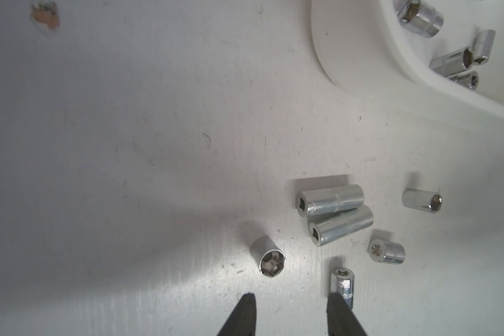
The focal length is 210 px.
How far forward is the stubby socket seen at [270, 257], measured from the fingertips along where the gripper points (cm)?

around 3.4 centimetres

